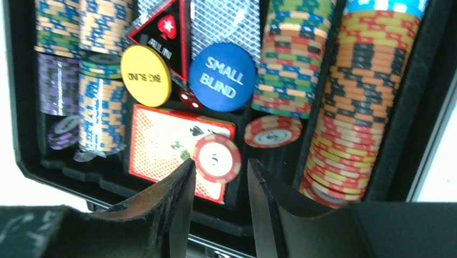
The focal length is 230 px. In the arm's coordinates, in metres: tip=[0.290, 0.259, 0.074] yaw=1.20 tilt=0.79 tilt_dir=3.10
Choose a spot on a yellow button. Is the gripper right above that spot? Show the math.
Yellow button: pixel (145, 71)
Where the gripper would land: (234, 153)
Error right in the picture ≈ -0.068 m
Error up in the picture ≈ 0.062 m
Picture right, in the arm's axes = (cos(yaw), sin(yaw)) = (cos(1.20), sin(1.20)) = (0.362, 0.932)
Picture up, in the arm's axes = (-sin(yaw), cos(yaw)) = (-0.932, 0.362)
Move = error right × picture right + error up × picture up = -0.068 × (0.362, 0.932) + 0.062 × (-0.932, 0.362) = (-0.082, -0.041) m
Target = tip + move = (0.290, 0.259) + (-0.082, -0.041) = (0.208, 0.218) m
Distance to move = √((-0.082)² + (-0.041)²) = 0.092 m
Lined up (within 0.02 m)? 0.092 ≥ 0.02, so no
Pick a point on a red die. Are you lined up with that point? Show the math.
Red die: pixel (187, 98)
Where the gripper would land: (234, 153)
Error right in the picture ≈ -0.038 m
Error up in the picture ≈ 0.041 m
Picture right, in the arm's axes = (cos(yaw), sin(yaw)) = (cos(1.20), sin(1.20)) = (0.362, 0.932)
Picture up, in the arm's axes = (-sin(yaw), cos(yaw)) = (-0.932, 0.362)
Move = error right × picture right + error up × picture up = -0.038 × (0.362, 0.932) + 0.041 × (-0.932, 0.362) = (-0.052, -0.021) m
Target = tip + move = (0.290, 0.259) + (-0.052, -0.021) = (0.238, 0.238) m
Distance to move = √((-0.052)² + (-0.021)²) = 0.056 m
Lined up (within 0.02 m)? 0.056 ≥ 0.02, so no
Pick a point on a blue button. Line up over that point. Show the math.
Blue button: pixel (222, 68)
Where the gripper would land: (234, 153)
Error right in the picture ≈ -0.008 m
Error up in the picture ≈ 0.061 m
Picture right, in the arm's axes = (cos(yaw), sin(yaw)) = (cos(1.20), sin(1.20)) = (0.362, 0.932)
Picture up, in the arm's axes = (-sin(yaw), cos(yaw)) = (-0.932, 0.362)
Move = error right × picture right + error up × picture up = -0.008 × (0.362, 0.932) + 0.061 × (-0.932, 0.362) = (-0.060, 0.015) m
Target = tip + move = (0.290, 0.259) + (-0.060, 0.015) = (0.230, 0.274) m
Distance to move = √((-0.060)² + 0.015²) = 0.062 m
Lined up before moving (within 0.02 m)? 0.062 ≥ 0.02, so no
